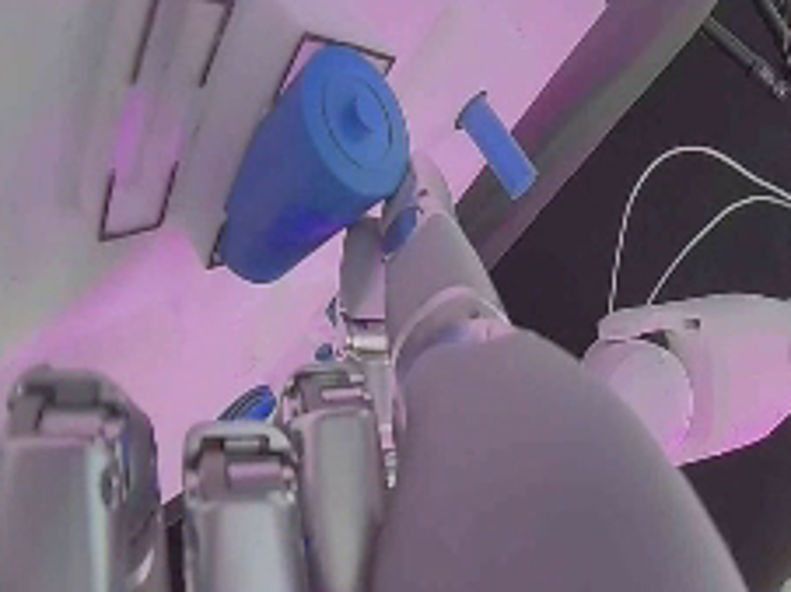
Q: Before the grasp: does the blue cylinder located at column 330, row 145 fit within a 0.7 inches grip aperture?
A: No.
Q: what depth is the blue cylinder located at column 330, row 145 at
[inches] Round it. Tell me briefly.
A: Around 4 inches.
